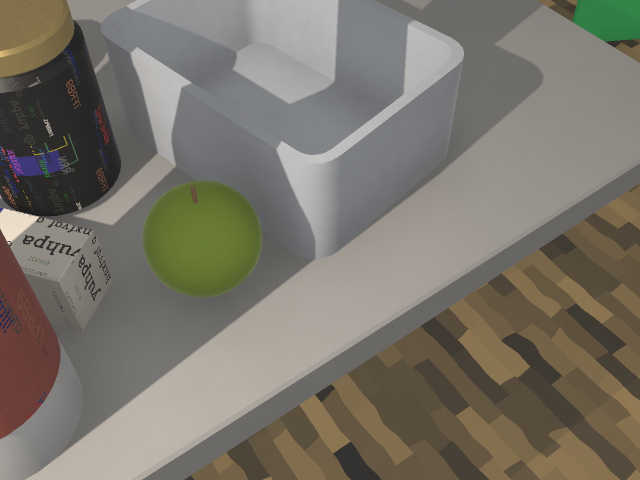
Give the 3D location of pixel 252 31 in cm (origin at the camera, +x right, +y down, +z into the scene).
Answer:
(-4.9, -15.2, 53.1)

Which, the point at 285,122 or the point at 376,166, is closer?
the point at 376,166

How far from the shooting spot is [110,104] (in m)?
0.500

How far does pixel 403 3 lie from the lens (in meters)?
0.576

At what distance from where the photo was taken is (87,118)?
1.306 ft

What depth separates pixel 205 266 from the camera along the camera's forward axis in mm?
358

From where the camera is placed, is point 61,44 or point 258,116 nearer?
point 61,44

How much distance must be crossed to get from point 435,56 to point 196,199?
17.1cm

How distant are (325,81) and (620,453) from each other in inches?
32.97

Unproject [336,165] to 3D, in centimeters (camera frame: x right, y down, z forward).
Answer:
(0.8, -3.7, 36.2)

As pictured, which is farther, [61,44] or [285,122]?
[285,122]

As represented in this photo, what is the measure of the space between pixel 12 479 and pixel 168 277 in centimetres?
11.5

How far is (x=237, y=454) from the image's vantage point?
42.60 inches

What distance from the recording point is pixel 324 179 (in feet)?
1.196

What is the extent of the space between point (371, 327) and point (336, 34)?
0.206m

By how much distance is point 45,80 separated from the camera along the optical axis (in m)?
0.363

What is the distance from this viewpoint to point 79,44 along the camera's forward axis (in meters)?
0.380

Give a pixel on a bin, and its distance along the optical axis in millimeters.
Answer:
(295,97), 499 millimeters
